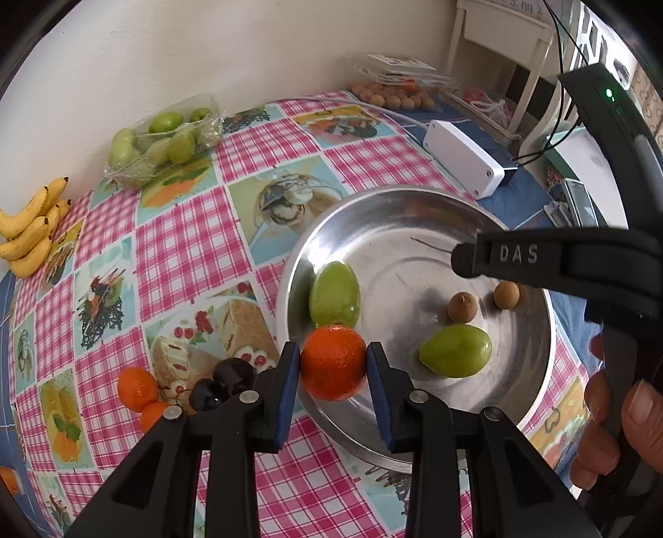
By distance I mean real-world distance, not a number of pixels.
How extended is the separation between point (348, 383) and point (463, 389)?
0.12m

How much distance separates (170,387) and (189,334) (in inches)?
1.98

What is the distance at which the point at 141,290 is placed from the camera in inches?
8.10

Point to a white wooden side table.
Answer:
(506, 30)

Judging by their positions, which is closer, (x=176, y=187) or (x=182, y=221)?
(x=182, y=221)

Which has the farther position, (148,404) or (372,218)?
(372,218)

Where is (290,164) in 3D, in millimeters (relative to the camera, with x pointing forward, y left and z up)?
(275, 47, 141)

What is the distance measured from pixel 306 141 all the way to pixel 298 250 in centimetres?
19.5

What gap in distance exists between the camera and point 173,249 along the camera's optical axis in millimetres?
225

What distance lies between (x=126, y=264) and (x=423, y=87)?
58.8 cm

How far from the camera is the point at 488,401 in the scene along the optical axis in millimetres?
165

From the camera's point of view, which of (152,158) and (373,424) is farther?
(152,158)

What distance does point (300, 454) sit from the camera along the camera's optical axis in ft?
0.50

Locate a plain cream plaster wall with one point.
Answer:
(206, 50)

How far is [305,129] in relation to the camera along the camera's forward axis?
31.4 centimetres

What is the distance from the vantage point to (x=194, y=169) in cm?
27.8

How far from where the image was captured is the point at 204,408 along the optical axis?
15.0 cm

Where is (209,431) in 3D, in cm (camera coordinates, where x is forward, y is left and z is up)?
(6.3, 3.7, -4.6)

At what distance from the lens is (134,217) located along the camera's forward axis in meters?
0.24
